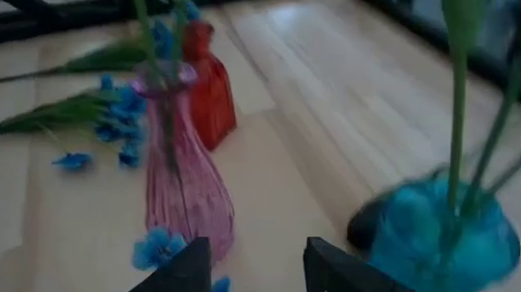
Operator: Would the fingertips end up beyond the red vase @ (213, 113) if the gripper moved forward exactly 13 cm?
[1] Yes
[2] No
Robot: 2
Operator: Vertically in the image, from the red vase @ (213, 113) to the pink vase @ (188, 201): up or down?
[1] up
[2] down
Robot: 2
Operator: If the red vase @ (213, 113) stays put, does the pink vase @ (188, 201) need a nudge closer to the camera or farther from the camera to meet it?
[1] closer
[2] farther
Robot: 2
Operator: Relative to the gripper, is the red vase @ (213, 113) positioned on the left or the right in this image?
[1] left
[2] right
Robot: 1
